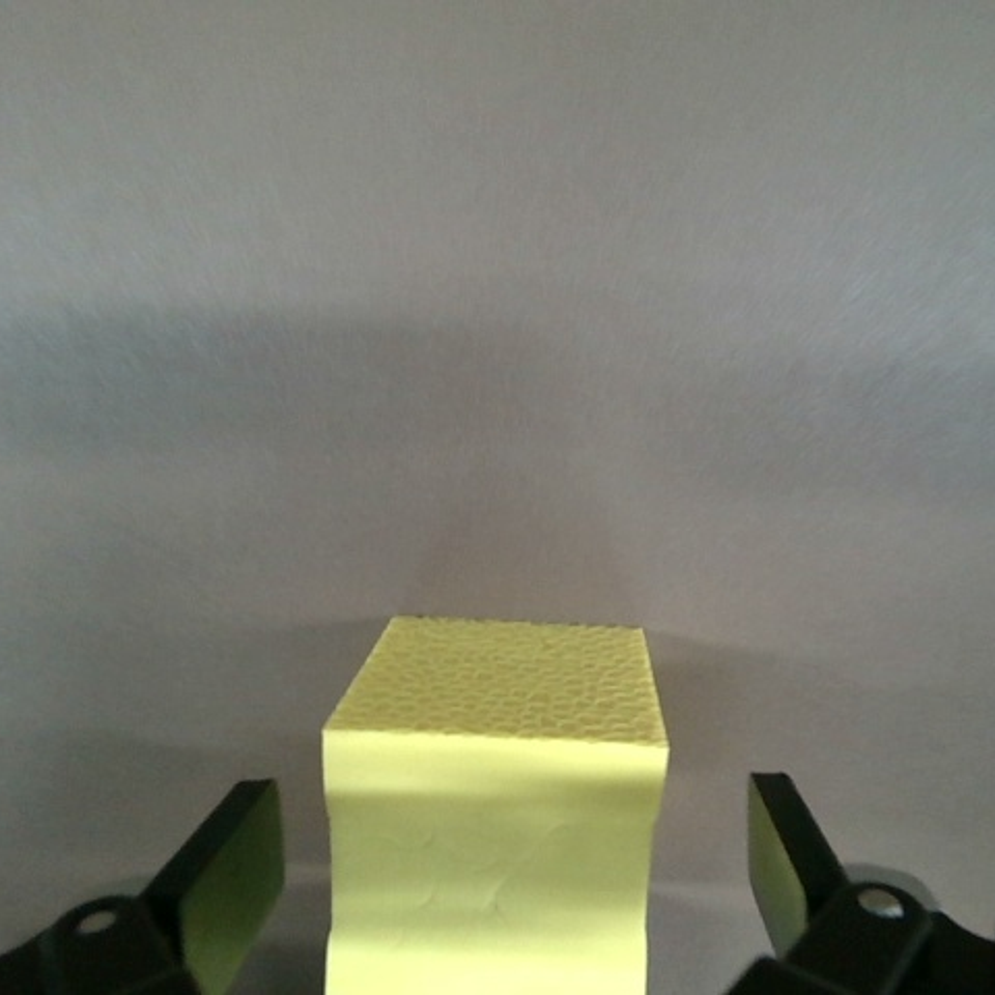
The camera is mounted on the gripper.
- Looking at this frame, how far are the fingertips from the yellow block at (x=496, y=751)?
- 38 mm
